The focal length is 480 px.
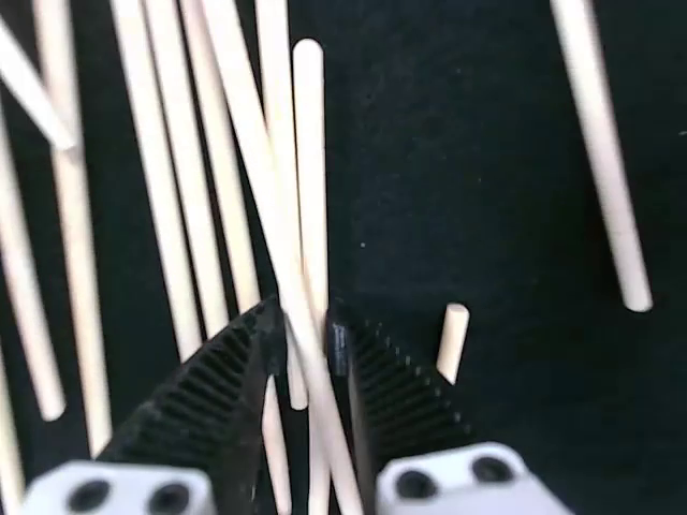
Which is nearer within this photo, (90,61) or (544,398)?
(90,61)

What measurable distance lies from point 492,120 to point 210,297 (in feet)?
0.273

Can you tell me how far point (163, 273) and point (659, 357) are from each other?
0.467ft

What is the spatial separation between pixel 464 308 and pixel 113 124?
9.8 centimetres

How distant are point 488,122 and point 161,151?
77 millimetres

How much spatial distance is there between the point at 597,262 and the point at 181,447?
0.110 m

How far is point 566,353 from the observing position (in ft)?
0.462

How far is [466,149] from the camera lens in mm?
116

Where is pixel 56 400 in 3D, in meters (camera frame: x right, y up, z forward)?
(-0.084, -0.040, 0.137)

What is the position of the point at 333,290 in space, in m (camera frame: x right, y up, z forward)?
(-0.006, -0.009, 0.129)

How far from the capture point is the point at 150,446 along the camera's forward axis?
8.5 cm

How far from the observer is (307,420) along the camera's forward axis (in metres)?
0.144

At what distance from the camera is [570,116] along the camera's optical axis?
4.53 inches

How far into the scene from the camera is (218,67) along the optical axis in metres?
0.108

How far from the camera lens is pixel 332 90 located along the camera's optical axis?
110mm

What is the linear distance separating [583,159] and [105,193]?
0.381ft

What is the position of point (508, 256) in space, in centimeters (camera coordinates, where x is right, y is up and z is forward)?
(4.1, 0.0, 12.8)

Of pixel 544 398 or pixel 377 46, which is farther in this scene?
pixel 544 398

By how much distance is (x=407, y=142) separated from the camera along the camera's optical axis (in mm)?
115

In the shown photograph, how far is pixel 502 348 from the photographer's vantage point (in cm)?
13.9
